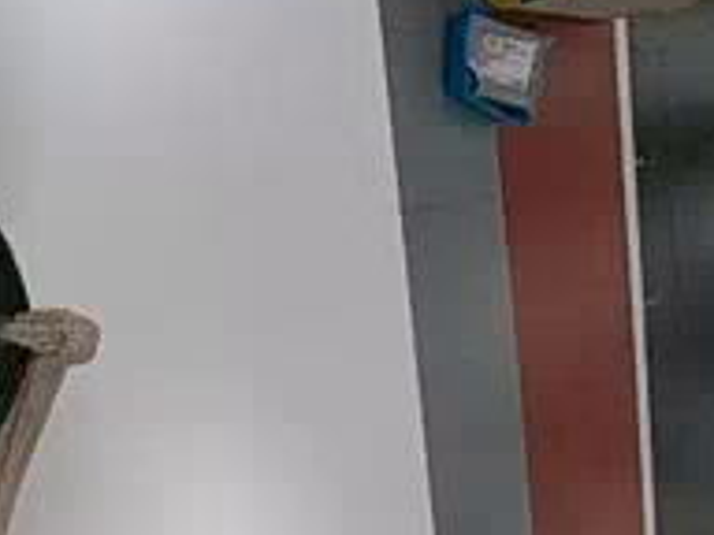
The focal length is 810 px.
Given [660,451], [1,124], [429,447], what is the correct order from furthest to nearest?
[660,451] > [429,447] > [1,124]

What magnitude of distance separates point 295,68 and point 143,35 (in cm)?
9.6

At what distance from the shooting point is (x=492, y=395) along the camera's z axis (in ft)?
7.107

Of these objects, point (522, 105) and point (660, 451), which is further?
point (660, 451)

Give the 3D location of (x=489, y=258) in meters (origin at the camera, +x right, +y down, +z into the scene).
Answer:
(0.344, -0.021, 2.168)

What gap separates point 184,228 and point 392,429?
0.195 m

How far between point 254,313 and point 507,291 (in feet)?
6.161

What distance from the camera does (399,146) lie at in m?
1.866

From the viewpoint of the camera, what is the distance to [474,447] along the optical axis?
82.40 inches

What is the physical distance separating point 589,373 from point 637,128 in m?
0.939

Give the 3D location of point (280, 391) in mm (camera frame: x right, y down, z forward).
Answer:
(-41, 67, 427)

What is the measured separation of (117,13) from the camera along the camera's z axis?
1.188 feet

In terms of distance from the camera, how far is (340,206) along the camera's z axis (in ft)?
1.528

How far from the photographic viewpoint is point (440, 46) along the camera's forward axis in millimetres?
2002

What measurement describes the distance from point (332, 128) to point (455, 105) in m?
1.638

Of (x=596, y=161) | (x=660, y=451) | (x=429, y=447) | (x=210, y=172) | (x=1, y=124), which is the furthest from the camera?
(x=660, y=451)

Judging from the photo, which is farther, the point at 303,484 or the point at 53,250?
the point at 303,484

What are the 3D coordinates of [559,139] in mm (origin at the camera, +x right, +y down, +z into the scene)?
(602, -381, 2504)

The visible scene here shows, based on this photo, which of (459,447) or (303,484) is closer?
(303,484)

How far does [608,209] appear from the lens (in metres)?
2.778

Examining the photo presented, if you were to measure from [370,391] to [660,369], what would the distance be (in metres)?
2.932

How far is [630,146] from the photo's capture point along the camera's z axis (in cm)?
293.1

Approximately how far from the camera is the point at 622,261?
2868 mm
